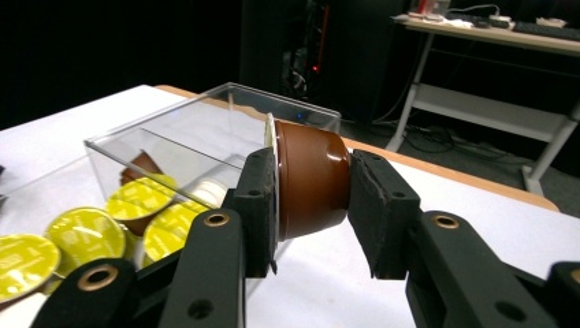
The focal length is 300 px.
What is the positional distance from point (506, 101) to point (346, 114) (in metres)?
0.921

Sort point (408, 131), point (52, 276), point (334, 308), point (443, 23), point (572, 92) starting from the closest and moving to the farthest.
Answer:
point (52, 276) → point (334, 308) → point (443, 23) → point (572, 92) → point (408, 131)

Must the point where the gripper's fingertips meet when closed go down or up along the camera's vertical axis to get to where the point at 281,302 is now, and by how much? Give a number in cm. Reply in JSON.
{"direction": "down", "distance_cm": 11.4}

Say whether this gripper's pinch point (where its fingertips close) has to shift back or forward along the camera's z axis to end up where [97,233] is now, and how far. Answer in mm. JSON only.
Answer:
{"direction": "forward", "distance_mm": 105}

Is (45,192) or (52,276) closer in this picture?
(52,276)

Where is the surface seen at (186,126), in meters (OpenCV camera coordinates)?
(-0.116, -0.042, 0.336)

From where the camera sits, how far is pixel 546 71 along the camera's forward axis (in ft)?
5.042

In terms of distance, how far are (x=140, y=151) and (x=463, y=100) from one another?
183.6 centimetres

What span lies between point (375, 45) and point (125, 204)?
1.525 meters

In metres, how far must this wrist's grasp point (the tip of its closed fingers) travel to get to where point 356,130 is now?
1.851

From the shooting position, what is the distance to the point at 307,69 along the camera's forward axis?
2.053 meters

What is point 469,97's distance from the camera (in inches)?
65.13

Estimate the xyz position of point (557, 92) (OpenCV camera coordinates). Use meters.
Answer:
(1.429, -0.381, 1.574)

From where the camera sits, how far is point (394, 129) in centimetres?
198.5

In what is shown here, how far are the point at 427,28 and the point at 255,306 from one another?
1.347 meters

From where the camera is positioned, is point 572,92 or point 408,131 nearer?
point 572,92

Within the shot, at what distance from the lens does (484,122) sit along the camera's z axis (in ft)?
5.456

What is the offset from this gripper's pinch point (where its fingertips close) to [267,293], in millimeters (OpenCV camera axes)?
(-28, 109, 151)

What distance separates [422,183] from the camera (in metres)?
0.416

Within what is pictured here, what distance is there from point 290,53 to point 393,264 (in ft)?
6.495

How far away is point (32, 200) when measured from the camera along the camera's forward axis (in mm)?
334

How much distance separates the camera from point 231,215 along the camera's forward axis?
70mm

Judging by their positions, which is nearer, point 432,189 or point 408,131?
point 432,189

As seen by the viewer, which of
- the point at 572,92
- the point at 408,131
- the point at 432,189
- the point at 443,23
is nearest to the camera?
the point at 432,189

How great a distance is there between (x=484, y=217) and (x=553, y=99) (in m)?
1.758

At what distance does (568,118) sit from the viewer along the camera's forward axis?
1.488m

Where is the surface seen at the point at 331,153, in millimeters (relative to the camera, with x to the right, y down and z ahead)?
(15, -4, 108)
